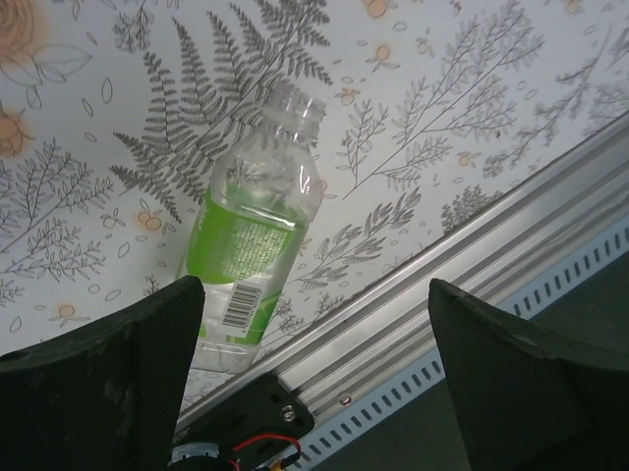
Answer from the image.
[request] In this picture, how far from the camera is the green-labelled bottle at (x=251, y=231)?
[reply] The green-labelled bottle at (x=251, y=231) lies at roughly 19.0 cm from the camera.
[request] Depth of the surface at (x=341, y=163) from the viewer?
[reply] The surface at (x=341, y=163) is at a depth of 25.0 cm.
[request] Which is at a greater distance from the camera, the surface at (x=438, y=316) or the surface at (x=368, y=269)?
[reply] Of the surface at (x=438, y=316) and the surface at (x=368, y=269), the one with the larger depth is the surface at (x=368, y=269).
